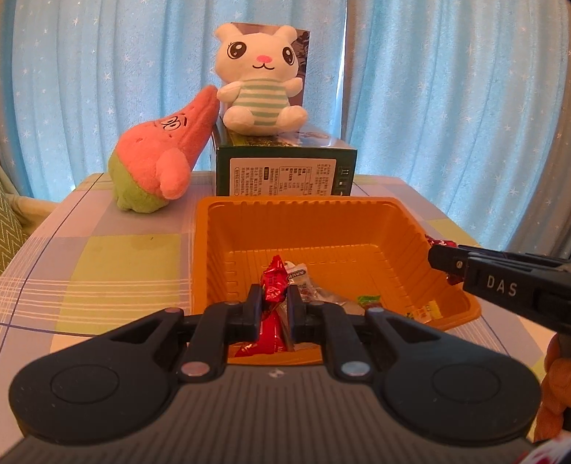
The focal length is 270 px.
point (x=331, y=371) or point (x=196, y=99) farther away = point (x=196, y=99)
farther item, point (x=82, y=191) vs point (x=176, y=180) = point (x=82, y=191)
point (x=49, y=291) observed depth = 9 inches
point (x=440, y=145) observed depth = 27 inches
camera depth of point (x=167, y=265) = 13 inches
